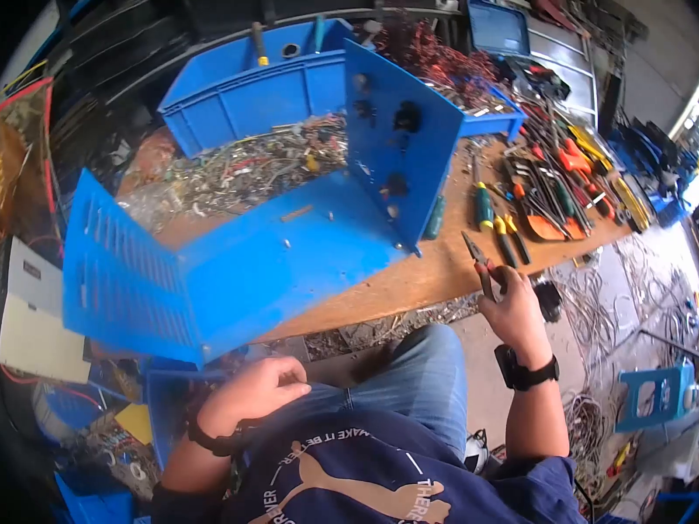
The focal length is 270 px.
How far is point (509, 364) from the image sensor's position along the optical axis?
0.301 metres

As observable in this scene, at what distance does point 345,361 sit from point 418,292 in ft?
2.271

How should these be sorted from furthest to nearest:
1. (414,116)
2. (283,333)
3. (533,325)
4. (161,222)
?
(161,222) → (283,333) → (533,325) → (414,116)

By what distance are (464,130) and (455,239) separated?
26.8 cm

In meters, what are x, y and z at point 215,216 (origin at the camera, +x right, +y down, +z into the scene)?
(-0.267, -0.089, 0.480)

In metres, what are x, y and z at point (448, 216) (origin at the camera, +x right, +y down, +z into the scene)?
(0.179, -0.084, 0.460)

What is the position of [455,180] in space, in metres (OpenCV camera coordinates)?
(0.209, -0.163, 0.489)

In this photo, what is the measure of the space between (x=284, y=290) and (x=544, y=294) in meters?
1.136

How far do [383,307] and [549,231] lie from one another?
358mm

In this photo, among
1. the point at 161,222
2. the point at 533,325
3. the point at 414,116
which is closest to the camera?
the point at 414,116

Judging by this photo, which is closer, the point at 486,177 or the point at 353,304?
the point at 353,304

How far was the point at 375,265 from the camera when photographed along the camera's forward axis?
1.376 feet

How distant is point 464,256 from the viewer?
1.398 feet

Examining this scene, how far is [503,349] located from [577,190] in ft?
1.521

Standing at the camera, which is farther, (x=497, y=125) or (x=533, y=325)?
(x=497, y=125)

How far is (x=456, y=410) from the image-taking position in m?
0.449

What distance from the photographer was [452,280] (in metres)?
0.413

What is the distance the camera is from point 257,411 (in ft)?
0.873

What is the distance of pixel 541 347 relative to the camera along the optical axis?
25.6 cm

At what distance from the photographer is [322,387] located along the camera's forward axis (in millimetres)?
537

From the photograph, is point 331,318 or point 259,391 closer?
point 259,391

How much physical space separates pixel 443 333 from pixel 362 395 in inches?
9.55

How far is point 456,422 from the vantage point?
430 mm
